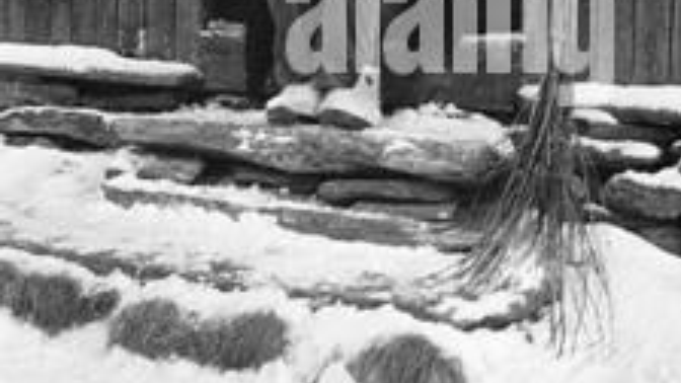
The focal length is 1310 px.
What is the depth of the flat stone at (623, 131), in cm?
388.9
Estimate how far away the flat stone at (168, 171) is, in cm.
449.2
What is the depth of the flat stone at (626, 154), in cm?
384.0
